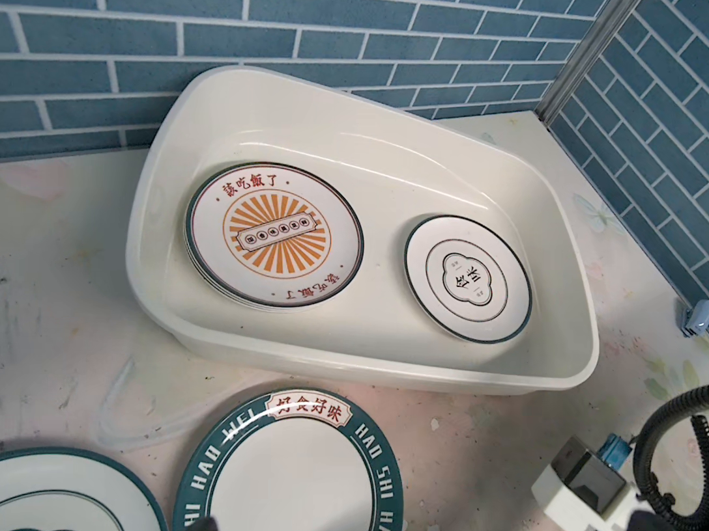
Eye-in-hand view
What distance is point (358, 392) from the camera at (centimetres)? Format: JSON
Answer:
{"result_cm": 44.3}
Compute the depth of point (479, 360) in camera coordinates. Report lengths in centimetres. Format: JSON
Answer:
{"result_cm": 49.6}
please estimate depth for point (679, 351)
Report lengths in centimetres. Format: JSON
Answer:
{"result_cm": 60.7}
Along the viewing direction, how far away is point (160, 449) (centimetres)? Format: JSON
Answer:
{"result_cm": 37.8}
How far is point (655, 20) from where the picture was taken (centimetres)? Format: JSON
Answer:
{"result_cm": 69.1}
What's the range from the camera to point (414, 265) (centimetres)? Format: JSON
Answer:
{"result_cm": 53.6}
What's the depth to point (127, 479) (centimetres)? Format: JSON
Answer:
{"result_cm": 34.7}
